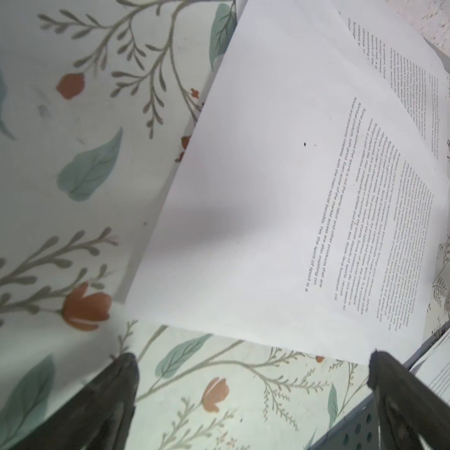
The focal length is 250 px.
Prompt: Give the vertical distance between the gripper's pointing direction and the loose sheets near (x=270, y=195) in the hand-mounted camera view. In mm, please. No need to be exact.
Response: Up by 36 millimetres

Prompt: Is the gripper going to be short of the loose sheets near (x=270, y=195) even after moving 60 millimetres in the direction it points? Return a boolean.
Response: True

Prompt: Need the left-right offset of the loose sheets near (x=270, y=195) wrt the fingertips. In mm, please. No need to be exact.
Response: Right by 8 millimetres

